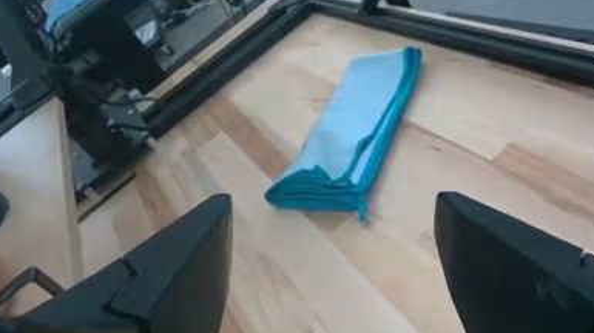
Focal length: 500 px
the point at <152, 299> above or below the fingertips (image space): below
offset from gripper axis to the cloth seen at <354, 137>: right 5.4 centimetres; down 12.1 centimetres
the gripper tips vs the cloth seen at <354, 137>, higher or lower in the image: lower
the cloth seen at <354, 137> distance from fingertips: 36.8 centimetres
